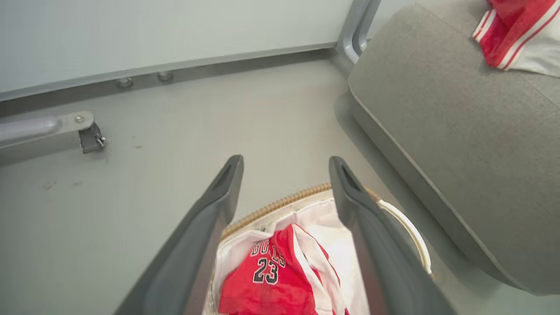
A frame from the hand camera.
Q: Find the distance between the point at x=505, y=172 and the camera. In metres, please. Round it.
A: 0.30 m
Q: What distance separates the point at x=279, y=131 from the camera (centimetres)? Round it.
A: 56 cm
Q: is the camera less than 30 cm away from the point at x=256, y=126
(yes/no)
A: no
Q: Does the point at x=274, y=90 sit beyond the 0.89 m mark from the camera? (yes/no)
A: no
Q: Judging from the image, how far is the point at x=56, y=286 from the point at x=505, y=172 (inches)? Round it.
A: 28 in
